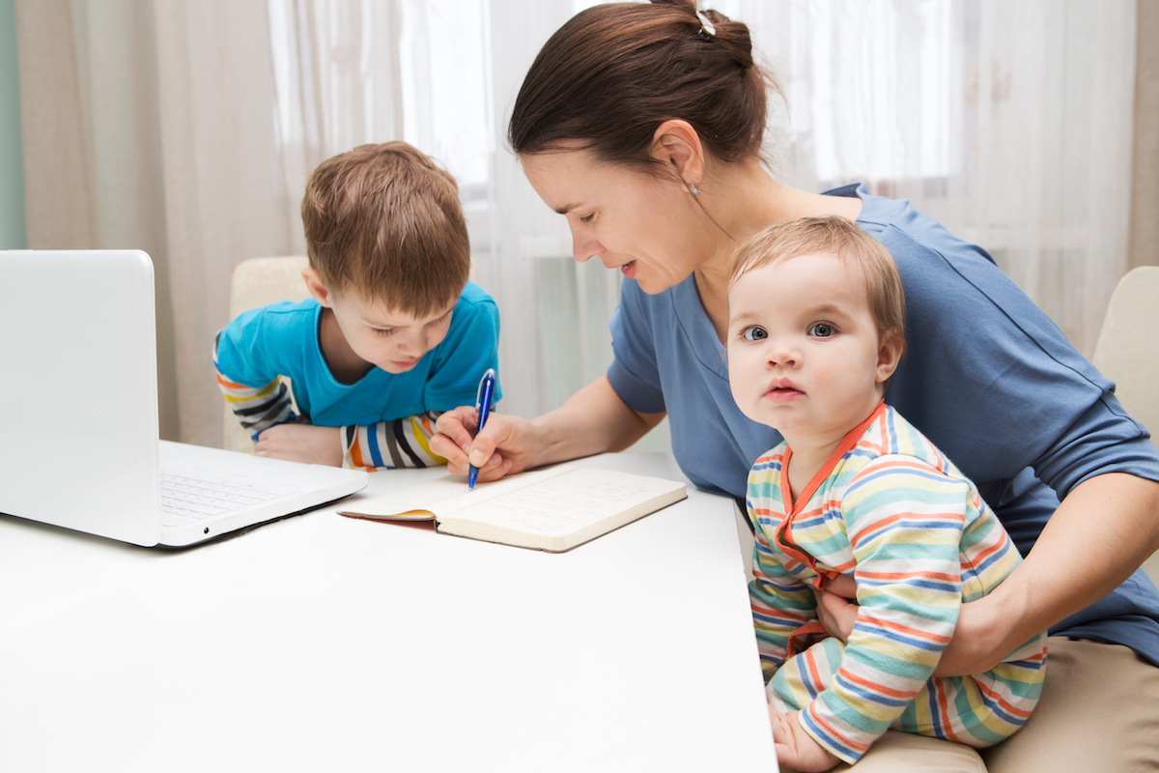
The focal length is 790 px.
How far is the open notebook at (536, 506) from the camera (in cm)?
88.2
